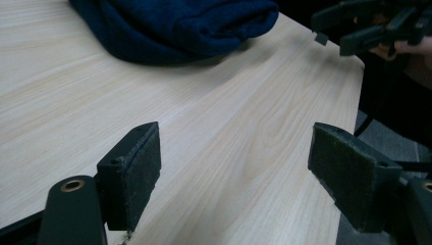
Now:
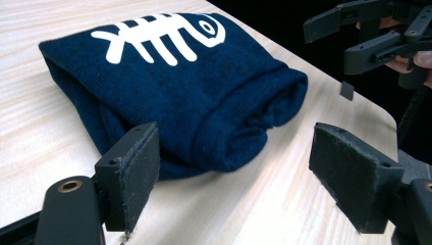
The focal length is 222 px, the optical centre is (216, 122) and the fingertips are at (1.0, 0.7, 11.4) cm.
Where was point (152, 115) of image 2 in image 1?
[144, 8]
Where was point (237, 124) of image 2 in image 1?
[214, 29]
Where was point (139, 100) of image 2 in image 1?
out of view
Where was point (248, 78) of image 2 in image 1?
[226, 1]
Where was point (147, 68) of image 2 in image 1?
out of view
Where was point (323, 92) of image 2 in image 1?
[297, 39]
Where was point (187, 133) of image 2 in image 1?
[171, 18]
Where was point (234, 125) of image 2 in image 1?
[211, 27]
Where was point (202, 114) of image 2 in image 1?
[184, 13]
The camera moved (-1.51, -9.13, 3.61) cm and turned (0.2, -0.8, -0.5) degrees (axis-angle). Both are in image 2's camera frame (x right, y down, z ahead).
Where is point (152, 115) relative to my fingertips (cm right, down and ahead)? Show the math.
Match in image 1: (144, 8)
Lens distortion: small
Without the rotation = (144, 8) rotated by (-0.2, 0.8, 0.5) degrees = (149, 9)
Disparity in y = 9 - 115 = -106 px
Pixels from centre = 9 - 122 = -113 px
Depth = (focal length · move down - pixels from centre · move ahead) / disparity = (222 · (-9.13) - (-113) · 3.61) / (-106) = (-2026.86 - (-407.93)) / (-106) = -1618.93 / (-106) = 15.3 cm
Right of the camera = (x - centre x) · depth / focal length = (152 - 216) · 15.3 / 222 = -4.4 cm
Down from the camera = (y - centre y) · depth / focal length = (115 - 122) · 15.3 / 222 = -0.5 cm
From the fingertips = (right, down, depth) - fingertips = (-4.4, -0.5, 15.3) - (1.0, 0.7, 11.4) = (-5.4, -1.2, 3.9) cm
Would the fingertips close on that exact spot? no
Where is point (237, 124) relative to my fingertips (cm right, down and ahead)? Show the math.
Match in image 1: (214, 29)
Lens distortion: small
Without the rotation = (214, 29) rotated by (-0.2, 0.8, 0.5) degrees = (218, 30)
Disparity in y = 30 - 124 = -94 px
Pixels from centre = 30 - 122 = -92 px
Depth = (focal length · move down - pixels from centre · move ahead) / disparity = (222 · (-9.13) - (-92) · 3.61) / (-94) = (-2026.86 - (-332.12)) / (-94) = -1694.74 / (-94) = 18.0 cm
Right of the camera = (x - centre x) · depth / focal length = (237 - 216) · 18.0 / 222 = 1.7 cm
Down from the camera = (y - centre y) · depth / focal length = (124 - 122) · 18.0 / 222 = 0.2 cm
From the fingertips = (right, down, depth) - fingertips = (1.7, 0.2, 18.0) - (1.0, 0.7, 11.4) = (0.7, -0.5, 6.6) cm
Would the fingertips close on that exact spot? no
